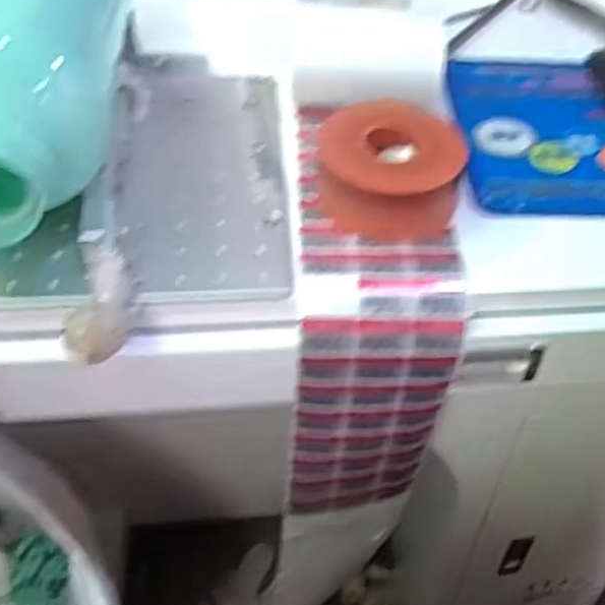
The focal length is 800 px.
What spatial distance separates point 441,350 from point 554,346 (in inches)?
3.33

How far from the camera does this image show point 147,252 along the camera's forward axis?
51.0 cm

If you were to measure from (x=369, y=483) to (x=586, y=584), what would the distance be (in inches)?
15.09

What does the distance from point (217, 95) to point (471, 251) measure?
24.6 cm

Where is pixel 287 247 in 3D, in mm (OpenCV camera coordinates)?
(-10, -36, 526)

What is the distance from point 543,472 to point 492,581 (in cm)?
21.0

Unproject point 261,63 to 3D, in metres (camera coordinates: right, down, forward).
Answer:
(-0.034, -0.204, 0.690)

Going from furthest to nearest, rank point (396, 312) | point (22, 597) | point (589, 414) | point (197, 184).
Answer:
point (22, 597)
point (589, 414)
point (197, 184)
point (396, 312)

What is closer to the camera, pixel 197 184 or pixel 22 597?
pixel 197 184

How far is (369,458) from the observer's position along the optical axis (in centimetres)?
59.6

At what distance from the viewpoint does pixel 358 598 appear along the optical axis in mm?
1093

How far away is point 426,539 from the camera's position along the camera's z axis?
36.02 inches

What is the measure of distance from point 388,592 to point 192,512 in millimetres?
289

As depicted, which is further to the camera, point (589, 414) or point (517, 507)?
point (517, 507)

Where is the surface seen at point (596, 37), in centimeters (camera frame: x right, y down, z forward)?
(27.1, -24.5, 72.9)

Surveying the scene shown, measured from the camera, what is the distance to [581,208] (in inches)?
22.06

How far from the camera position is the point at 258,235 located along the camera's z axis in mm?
532

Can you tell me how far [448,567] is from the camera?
2.720 feet

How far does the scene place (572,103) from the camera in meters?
0.66

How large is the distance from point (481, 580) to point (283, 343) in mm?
450

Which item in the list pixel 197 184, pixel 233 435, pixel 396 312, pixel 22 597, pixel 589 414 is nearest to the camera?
pixel 396 312

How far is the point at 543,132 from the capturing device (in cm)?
63.0

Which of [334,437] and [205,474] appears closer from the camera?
[334,437]
